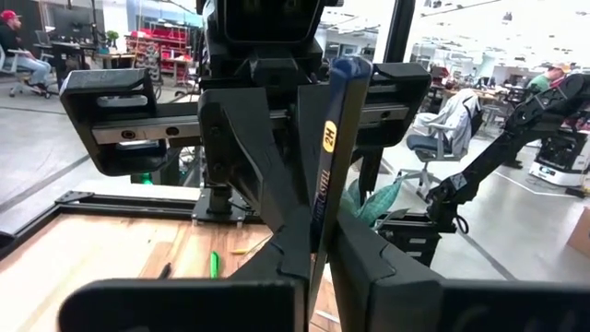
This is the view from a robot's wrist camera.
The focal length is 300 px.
Figure out whether pixel (107, 20) or pixel (506, 202) is nearer the camera.
pixel (506, 202)

Relative to pixel (271, 261), how far back does pixel (214, 167) sit?
~9.0 cm

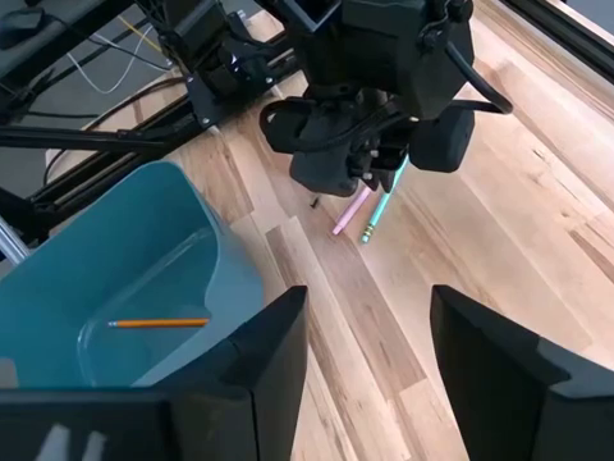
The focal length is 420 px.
Figure out whether pixel (352, 333) or pixel (197, 211) is nearer the camera.
pixel (352, 333)

Relative to pixel (434, 87), how far back does pixel (82, 192) sit?
~40.6 cm

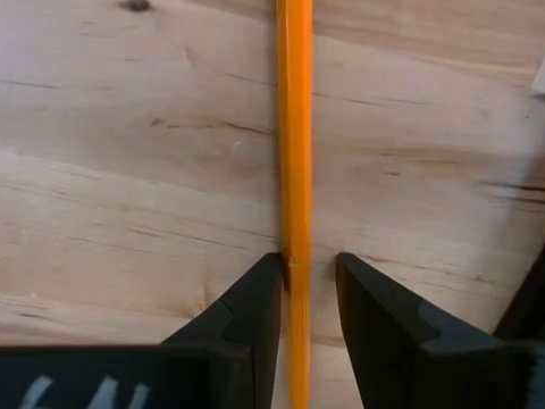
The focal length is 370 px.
Figure out whether pixel (115, 65) or pixel (144, 303) is nearer the camera.
pixel (115, 65)

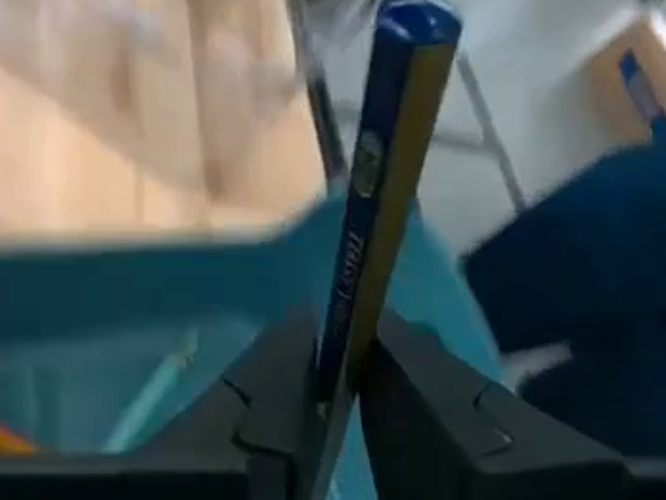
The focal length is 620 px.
Figure out whether pixel (534, 64) or pixel (619, 257) is nearer the camera.
pixel (619, 257)

